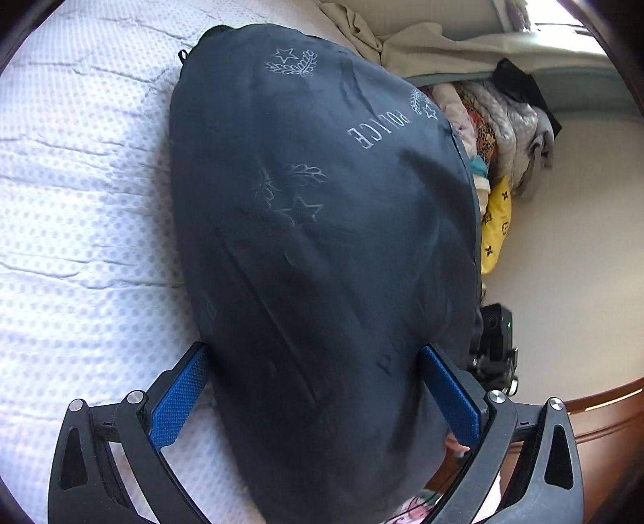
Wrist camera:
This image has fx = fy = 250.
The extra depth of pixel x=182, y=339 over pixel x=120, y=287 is 1.0 inches.
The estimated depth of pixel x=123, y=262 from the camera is 4.2 inches.
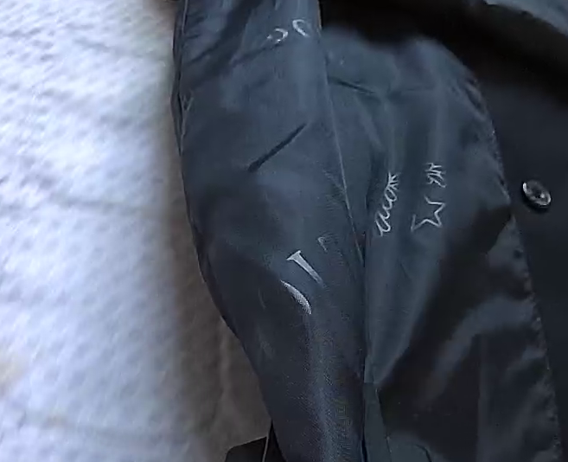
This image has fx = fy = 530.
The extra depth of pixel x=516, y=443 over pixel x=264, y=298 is 1.7 inches.
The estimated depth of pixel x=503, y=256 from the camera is 7.3 inches.
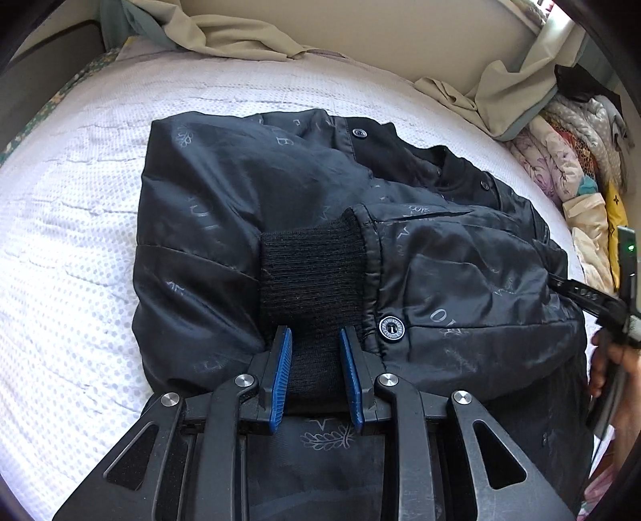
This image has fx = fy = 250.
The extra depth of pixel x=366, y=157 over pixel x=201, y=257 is 3.9 inches.
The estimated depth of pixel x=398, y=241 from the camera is 4.8 inches.
